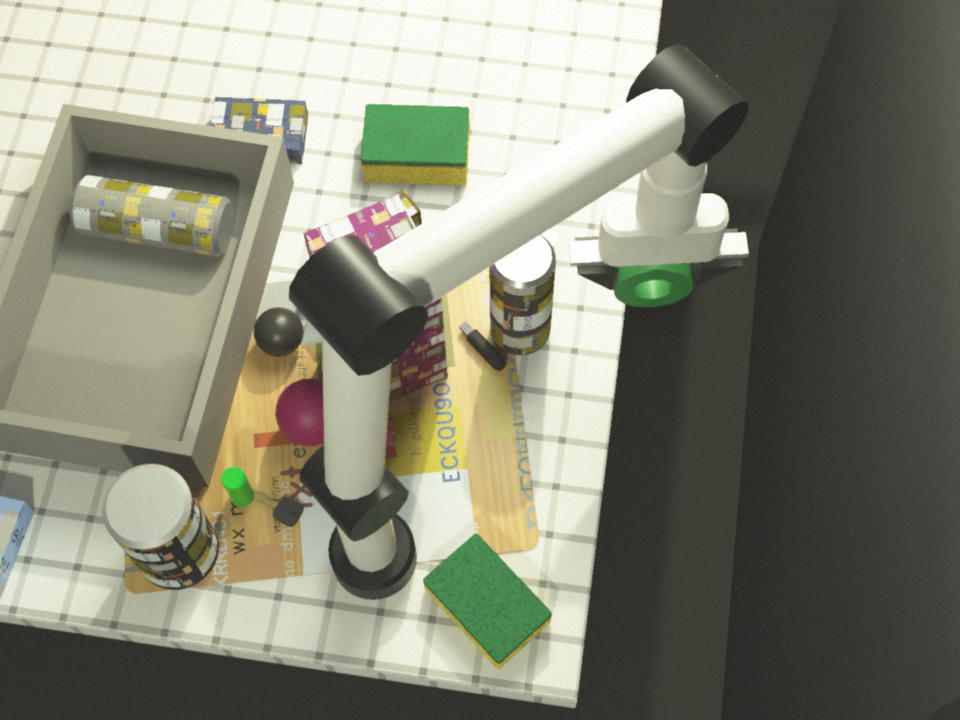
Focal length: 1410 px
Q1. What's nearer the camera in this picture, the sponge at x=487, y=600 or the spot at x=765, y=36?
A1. sponge at x=487, y=600

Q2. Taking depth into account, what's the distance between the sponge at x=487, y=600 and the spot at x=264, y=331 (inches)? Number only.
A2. 11.6

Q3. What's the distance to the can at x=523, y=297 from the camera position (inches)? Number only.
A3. 43.9

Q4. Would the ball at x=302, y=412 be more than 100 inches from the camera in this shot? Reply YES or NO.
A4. NO

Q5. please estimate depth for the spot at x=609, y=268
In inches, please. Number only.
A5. 41.7

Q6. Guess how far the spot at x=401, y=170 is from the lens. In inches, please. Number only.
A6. 50.0

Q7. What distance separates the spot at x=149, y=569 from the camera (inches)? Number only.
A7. 42.6

